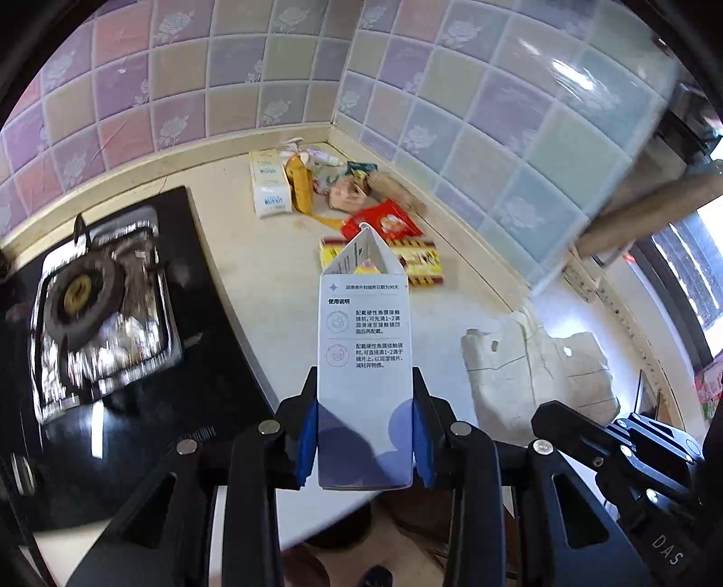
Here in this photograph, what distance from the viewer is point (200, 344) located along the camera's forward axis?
229mm

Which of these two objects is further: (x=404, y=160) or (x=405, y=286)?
(x=404, y=160)

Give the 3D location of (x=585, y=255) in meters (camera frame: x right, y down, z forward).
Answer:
(0.239, -0.052, 0.221)

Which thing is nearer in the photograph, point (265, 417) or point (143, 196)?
point (265, 417)

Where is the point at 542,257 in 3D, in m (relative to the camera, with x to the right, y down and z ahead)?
(0.239, -0.062, 0.306)

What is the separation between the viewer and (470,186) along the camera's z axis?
351 millimetres

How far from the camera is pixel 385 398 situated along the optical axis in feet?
0.318

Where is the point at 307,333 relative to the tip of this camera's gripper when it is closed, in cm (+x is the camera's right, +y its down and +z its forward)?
(-5.2, -0.7, 14.2)

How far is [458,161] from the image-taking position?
34.5cm

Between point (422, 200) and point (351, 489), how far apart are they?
0.416 metres

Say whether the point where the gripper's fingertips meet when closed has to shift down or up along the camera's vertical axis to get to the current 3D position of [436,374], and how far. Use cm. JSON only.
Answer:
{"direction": "down", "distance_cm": 3.8}

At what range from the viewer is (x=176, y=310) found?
0.787ft

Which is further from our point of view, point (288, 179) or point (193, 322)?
point (288, 179)

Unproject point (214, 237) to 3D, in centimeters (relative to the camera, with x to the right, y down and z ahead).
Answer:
(-18.6, -8.6, 31.4)

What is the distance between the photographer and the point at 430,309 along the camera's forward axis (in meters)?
0.327

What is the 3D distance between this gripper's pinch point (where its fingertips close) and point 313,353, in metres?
0.139

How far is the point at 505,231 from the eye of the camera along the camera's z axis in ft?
1.105

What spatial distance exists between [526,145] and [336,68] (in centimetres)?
39.3

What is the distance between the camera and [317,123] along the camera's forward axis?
0.492 m

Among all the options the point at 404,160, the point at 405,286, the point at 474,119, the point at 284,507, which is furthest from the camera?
the point at 404,160

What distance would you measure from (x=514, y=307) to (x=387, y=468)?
1.143 feet

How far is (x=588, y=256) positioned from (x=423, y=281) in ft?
0.649

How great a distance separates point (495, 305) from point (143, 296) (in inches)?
17.19

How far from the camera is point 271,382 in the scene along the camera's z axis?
23.5cm

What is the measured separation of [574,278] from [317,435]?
0.608 meters

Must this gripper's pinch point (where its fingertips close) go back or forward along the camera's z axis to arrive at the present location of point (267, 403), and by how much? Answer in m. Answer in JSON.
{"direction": "forward", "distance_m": 0.088}

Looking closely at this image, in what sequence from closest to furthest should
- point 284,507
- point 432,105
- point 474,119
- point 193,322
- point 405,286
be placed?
point 405,286
point 284,507
point 193,322
point 474,119
point 432,105
